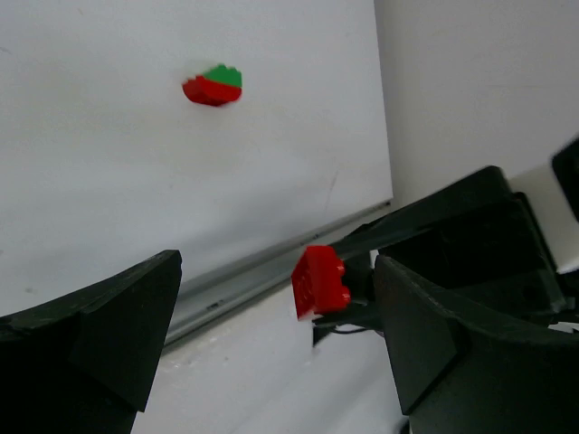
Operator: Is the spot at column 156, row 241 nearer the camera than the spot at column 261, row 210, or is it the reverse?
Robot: The spot at column 156, row 241.
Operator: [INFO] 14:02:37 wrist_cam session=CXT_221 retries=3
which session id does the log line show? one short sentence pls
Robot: The session id is CXT_221.
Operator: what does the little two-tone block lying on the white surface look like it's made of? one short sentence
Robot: It looks like it's made of plastic.
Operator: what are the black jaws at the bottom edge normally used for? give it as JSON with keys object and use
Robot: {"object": "gripper jaws", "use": "grasping and holding objects"}
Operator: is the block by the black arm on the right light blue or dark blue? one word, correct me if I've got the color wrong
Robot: Red
